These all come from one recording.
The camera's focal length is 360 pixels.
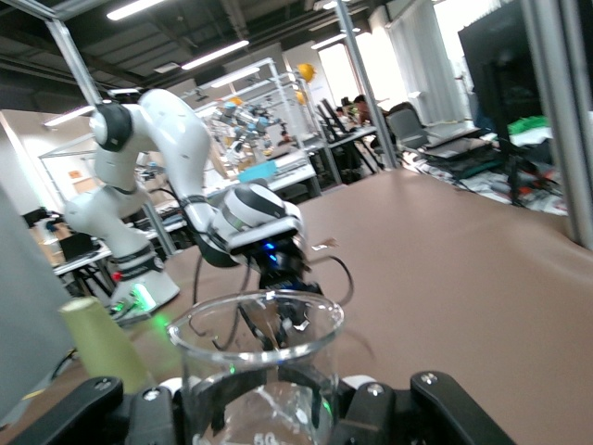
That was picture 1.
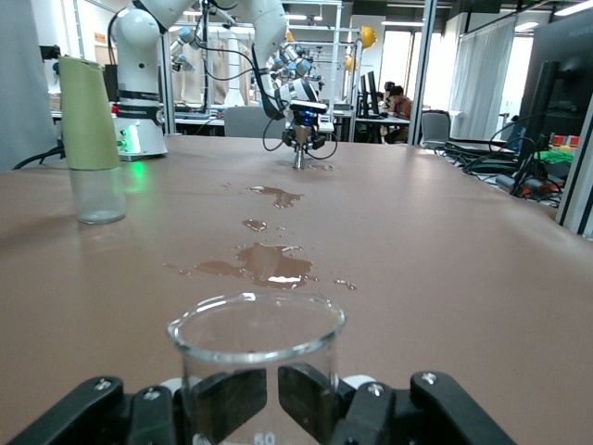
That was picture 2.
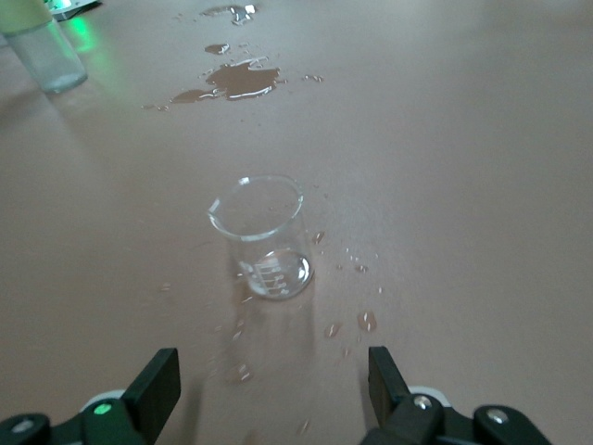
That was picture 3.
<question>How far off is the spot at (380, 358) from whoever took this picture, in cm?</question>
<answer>~13.6 cm</answer>
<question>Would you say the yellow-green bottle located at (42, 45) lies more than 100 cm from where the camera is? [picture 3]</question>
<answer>no</answer>
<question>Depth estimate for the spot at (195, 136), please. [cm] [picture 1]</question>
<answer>~68.4 cm</answer>
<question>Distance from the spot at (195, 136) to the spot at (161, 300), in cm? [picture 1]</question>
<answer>~61.6 cm</answer>
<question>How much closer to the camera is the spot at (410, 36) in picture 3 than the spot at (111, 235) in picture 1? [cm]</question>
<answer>53.7 cm</answer>
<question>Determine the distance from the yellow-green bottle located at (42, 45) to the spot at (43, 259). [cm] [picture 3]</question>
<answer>~39.2 cm</answer>
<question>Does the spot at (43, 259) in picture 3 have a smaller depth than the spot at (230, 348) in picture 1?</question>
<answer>no</answer>
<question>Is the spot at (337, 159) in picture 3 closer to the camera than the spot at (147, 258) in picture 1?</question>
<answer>yes</answer>
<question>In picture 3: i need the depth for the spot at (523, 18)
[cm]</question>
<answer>~44.5 cm</answer>
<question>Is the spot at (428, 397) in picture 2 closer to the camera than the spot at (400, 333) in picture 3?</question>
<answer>yes</answer>
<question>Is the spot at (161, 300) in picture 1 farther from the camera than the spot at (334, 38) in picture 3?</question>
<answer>yes</answer>
